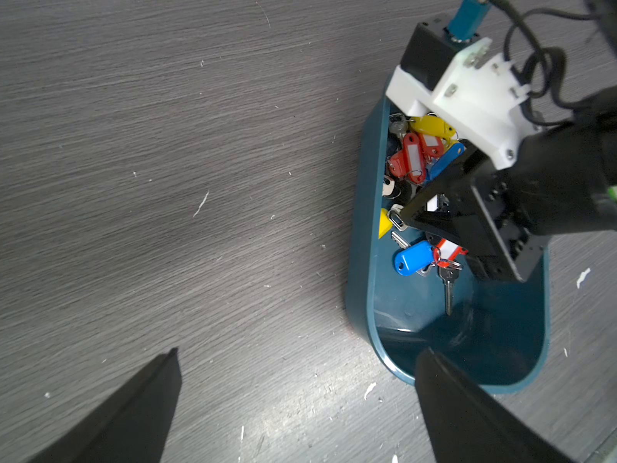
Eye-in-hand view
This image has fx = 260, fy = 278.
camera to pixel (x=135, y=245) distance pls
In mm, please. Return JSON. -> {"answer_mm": 195}
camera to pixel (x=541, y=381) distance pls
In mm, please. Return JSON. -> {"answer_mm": 300}
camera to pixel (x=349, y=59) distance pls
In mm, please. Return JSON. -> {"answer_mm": 279}
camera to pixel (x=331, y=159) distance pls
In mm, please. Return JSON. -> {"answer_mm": 257}
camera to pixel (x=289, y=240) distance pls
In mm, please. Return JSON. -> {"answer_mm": 234}
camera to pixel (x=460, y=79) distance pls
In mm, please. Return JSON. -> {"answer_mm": 159}
